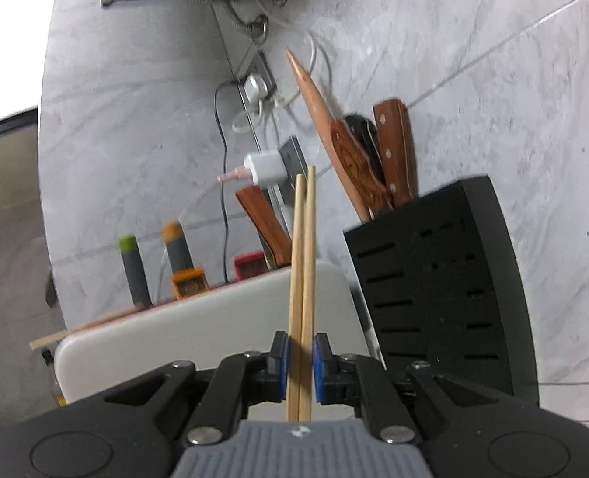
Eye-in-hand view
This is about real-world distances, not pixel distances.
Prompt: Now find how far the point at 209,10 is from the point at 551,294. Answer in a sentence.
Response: My estimate is 85.1 centimetres.

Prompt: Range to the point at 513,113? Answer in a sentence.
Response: I'd estimate 21.2 centimetres.

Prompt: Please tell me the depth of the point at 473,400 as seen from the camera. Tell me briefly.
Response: Depth: 6.4 centimetres.

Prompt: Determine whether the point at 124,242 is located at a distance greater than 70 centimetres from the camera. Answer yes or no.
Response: No.

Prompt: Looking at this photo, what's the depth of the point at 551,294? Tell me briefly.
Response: Roughly 21.3 centimetres.

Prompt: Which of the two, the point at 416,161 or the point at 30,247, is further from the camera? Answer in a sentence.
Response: It would be the point at 30,247.

